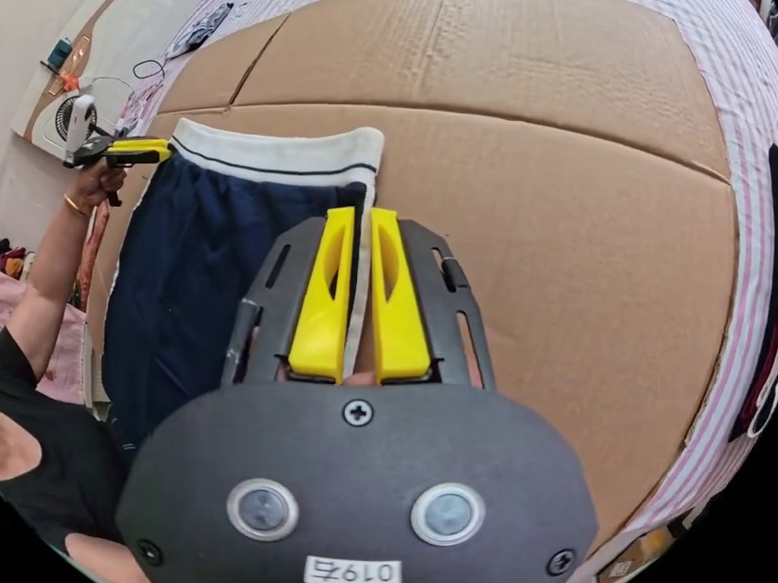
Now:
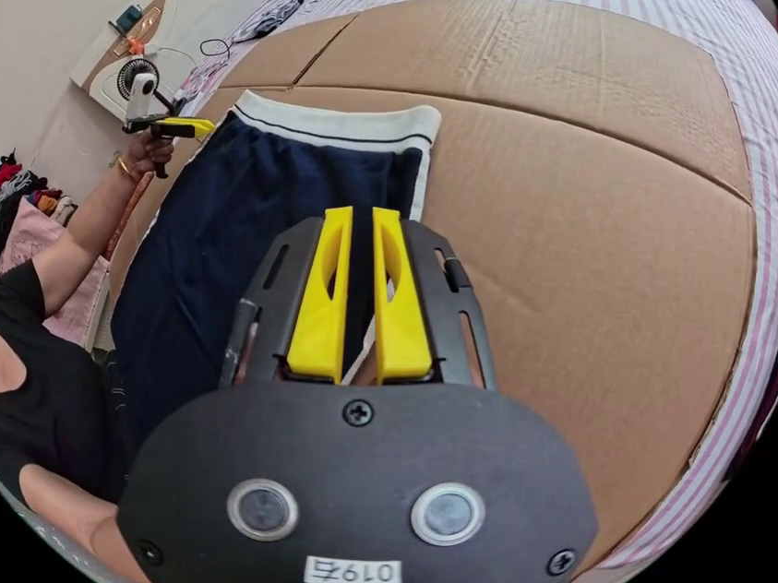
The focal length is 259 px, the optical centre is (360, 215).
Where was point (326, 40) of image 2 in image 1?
[258, 48]
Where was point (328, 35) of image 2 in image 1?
[260, 42]
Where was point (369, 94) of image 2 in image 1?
[308, 110]
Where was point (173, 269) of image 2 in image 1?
[147, 324]
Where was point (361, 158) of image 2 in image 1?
[303, 195]
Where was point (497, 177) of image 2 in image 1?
[458, 198]
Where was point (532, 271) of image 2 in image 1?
[506, 299]
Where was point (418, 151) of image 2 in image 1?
[361, 185]
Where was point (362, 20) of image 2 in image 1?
[293, 22]
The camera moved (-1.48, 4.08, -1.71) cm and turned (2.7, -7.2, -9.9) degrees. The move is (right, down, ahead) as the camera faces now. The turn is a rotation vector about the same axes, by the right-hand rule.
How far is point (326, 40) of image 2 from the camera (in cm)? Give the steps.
Match in image 1: (258, 48)
Lens distortion: too large to triangulate
Depth by eye ~ 46.7 cm
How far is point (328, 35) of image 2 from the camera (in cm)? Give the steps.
Match in image 1: (260, 42)
Lens distortion: too large to triangulate
Depth by eye ~ 47.7 cm
